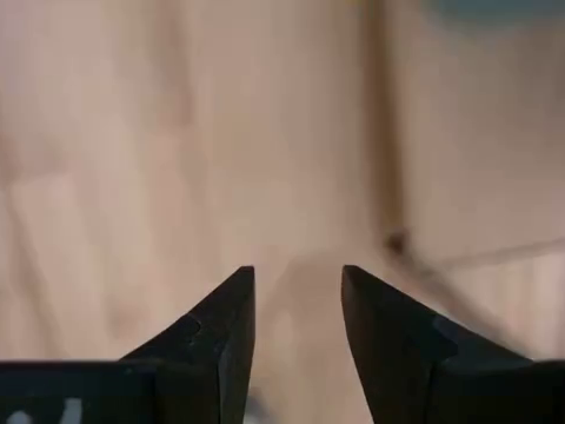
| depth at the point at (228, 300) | 0.080 m |
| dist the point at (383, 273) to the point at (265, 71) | 0.170 m |
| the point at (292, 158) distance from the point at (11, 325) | 0.249 m |
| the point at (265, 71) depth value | 0.253 m |
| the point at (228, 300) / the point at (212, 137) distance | 0.197 m |
